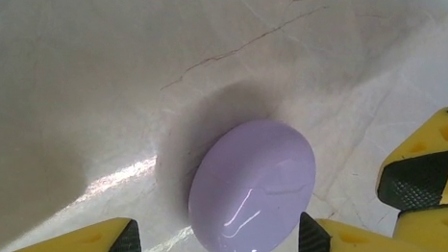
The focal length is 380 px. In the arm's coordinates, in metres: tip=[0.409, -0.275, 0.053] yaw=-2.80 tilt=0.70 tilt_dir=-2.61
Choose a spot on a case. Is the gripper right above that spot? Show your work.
Case: at (252, 189)
Where the gripper would land: (156, 186)
Gap right in the image ≈ 0.020 m
Gap up in the image ≈ 0.002 m
Image right, in the arm's axes = (cos(yaw), sin(yaw)) = (cos(-2.80), sin(-2.80)) = (-0.942, -0.335)
Image up, in the arm's axes = (-sin(yaw), cos(yaw)) = (0.335, -0.942)
Move = gap right × image right + gap up × image up = 0.020 × (-0.942, -0.335) + 0.002 × (0.335, -0.942) = (-0.018, -0.009) m
Target = tip + move = (0.409, -0.275) + (-0.018, -0.009) = (0.391, -0.284) m
Length of the move = √((-0.018)² + (-0.009)²) = 0.02012 m
Lined up (within 0.02 m)? 0.02012 ≥ 0.02, so no
